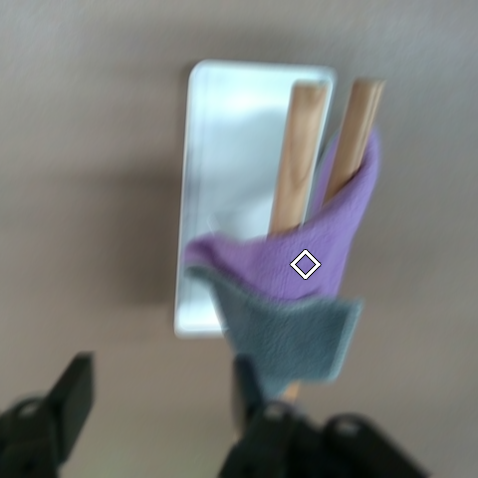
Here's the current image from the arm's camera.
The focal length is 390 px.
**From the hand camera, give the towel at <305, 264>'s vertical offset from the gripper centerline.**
A correction of 4.8 centimeters up.

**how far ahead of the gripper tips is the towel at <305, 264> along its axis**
3.7 centimeters ahead.

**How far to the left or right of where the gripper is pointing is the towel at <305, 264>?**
Something like 7.0 centimeters right.

